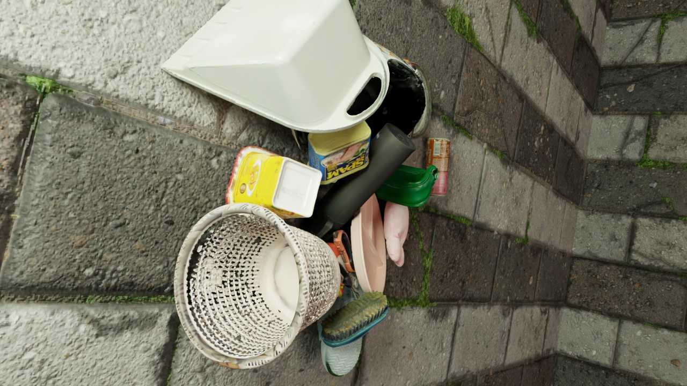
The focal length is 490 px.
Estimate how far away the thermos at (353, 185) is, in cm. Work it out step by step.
Edges: (404, 133), (312, 233)
Actual span across the view ~ 24.2 cm
Apparent span = sqrt((404 - 312)**2 + (233 - 133)**2) = 136 px
Depth = focal length * actual span / apparent span = 490 * 24.2 / 136 = 87.2 cm
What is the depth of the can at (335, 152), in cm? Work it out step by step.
Edges: (308, 152), (368, 152)
Actual span across the view ~ 9.7 cm
Apparent span = 368 - 308 = 60 px
Depth = focal length * actual span / apparent span = 490 * 9.7 / 60 = 79.2 cm
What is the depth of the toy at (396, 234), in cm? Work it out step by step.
Edges: (402, 205), (397, 266)
Actual span across the view ~ 13.8 cm
Apparent span = sqrt((402 - 397)**2 + (266 - 205)**2) = 61 px
Depth = focal length * actual span / apparent span = 490 * 13.8 / 61 = 110.9 cm
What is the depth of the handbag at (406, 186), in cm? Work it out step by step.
Edges: (376, 191), (431, 190)
Actual span across the view ~ 12.1 cm
Apparent span = sqrt((431 - 376)**2 + (191 - 190)**2) = 55 px
Depth = focal length * actual span / apparent span = 490 * 12.1 / 55 = 107.8 cm
